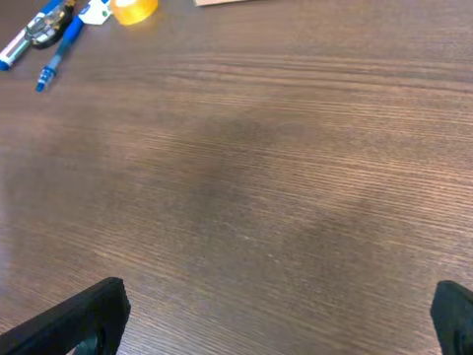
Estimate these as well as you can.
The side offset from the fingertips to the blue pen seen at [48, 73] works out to 0.274 m left.
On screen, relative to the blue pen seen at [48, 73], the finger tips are lower.
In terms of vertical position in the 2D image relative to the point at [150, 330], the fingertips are further up.
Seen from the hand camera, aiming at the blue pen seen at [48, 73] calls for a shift up.
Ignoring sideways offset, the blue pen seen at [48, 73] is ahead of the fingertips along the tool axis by 0.313 m.
